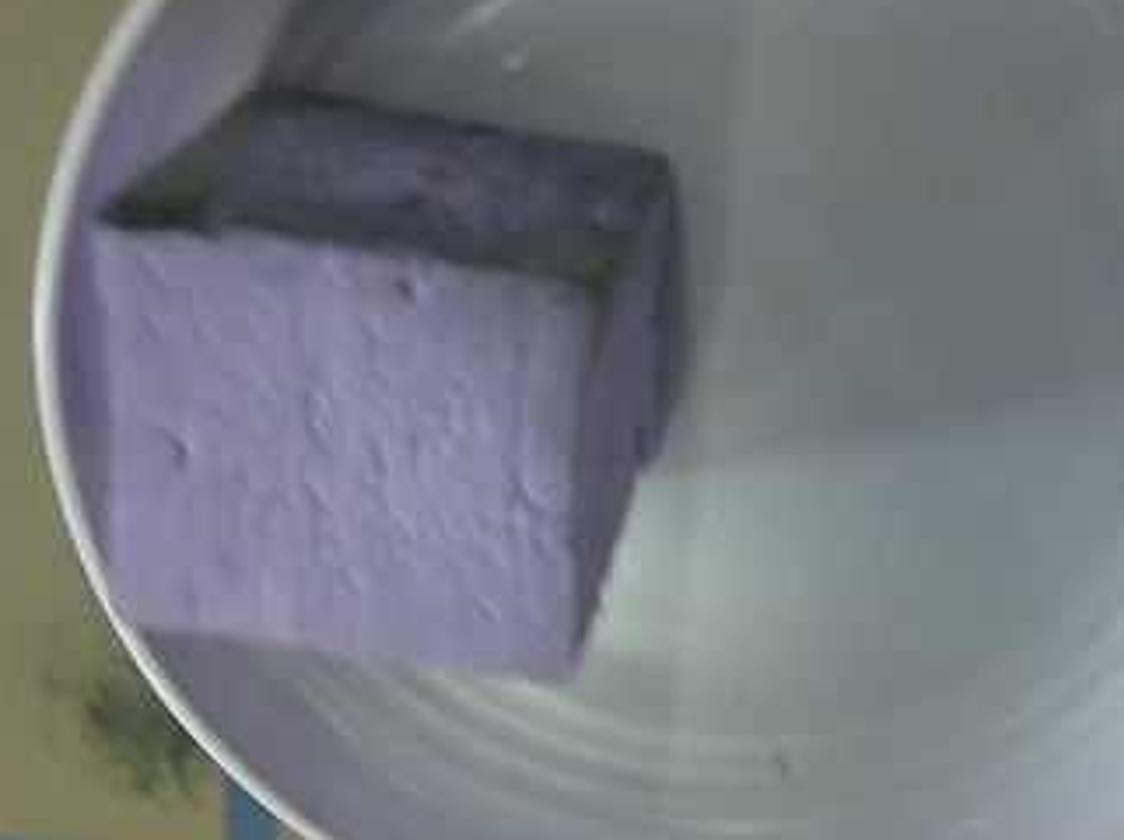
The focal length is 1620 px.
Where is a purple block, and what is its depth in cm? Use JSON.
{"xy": [365, 411], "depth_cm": 19.5}
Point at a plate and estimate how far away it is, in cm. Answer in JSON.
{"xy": [1034, 355], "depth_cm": 25.4}
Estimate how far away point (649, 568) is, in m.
0.271
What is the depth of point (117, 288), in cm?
19.0
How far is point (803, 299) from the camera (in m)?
0.253
